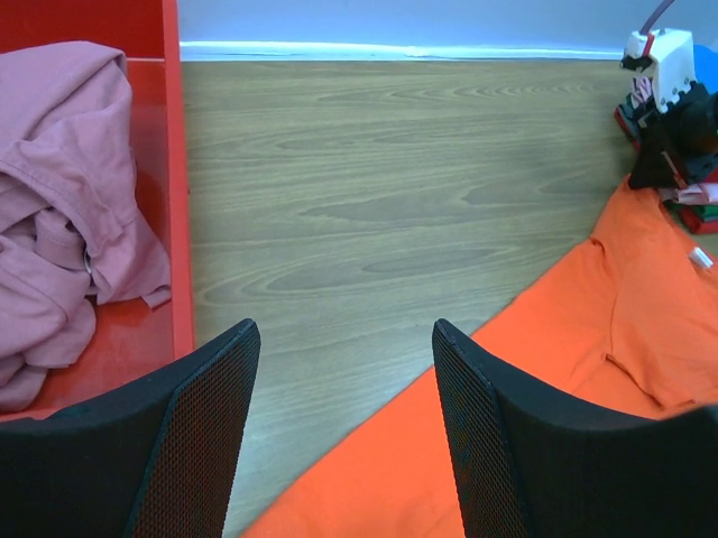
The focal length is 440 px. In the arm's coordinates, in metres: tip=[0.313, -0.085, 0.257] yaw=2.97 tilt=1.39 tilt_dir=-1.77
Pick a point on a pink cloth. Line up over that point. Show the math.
Pink cloth: at (79, 240)
Spot straight below the gripper: (297, 441)
Error right in the image: about -0.174 m
Error up in the image: about 0.122 m
Image right, in the arm's axes = (cos(yaw), sin(yaw)) = (cos(2.97), sin(2.97)) = (-0.985, 0.171)
Image up, in the arm's axes = (-sin(yaw), cos(yaw)) = (-0.171, -0.985)
Move = error right * image right + error up * image up = -0.174 * (-0.985, 0.171) + 0.122 * (-0.171, -0.985) = (0.151, -0.150) m
Goal = tip + move = (0.313, -0.085) + (0.151, -0.150) = (0.464, -0.235) m
Length of the move = sqrt(0.151^2 + (-0.150)^2) = 0.213 m
Lined up before moving (within 0.02 m)? 0.213 >= 0.02, so no
